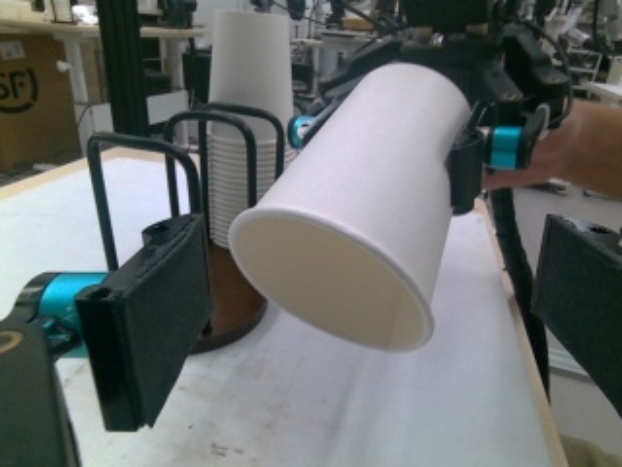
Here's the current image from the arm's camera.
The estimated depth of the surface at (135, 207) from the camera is 0.46 meters.
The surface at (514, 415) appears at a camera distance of 0.23 meters.
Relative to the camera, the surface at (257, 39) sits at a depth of 0.31 meters.
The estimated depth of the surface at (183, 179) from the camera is 0.54 meters.
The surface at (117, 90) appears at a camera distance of 1.34 meters.
